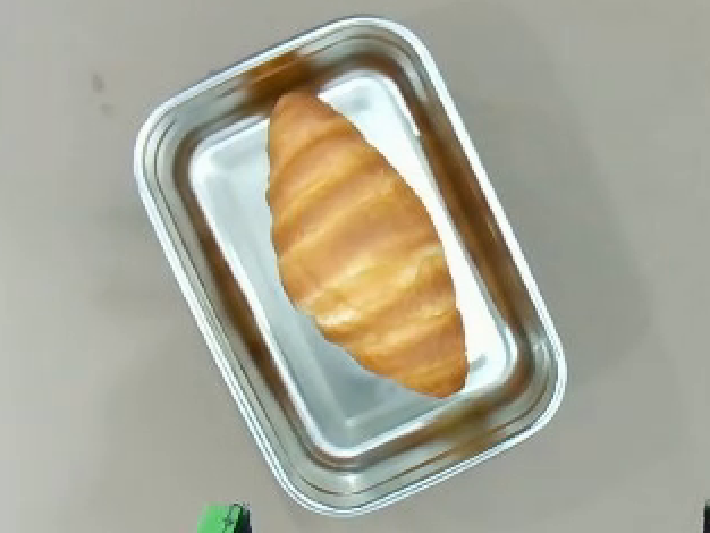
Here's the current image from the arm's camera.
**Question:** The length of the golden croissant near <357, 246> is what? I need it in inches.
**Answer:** approximately 5.1 inches

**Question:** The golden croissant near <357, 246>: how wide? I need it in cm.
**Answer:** approximately 6.6 centimeters

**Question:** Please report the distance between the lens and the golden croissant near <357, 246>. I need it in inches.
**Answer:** approximately 12.9 inches

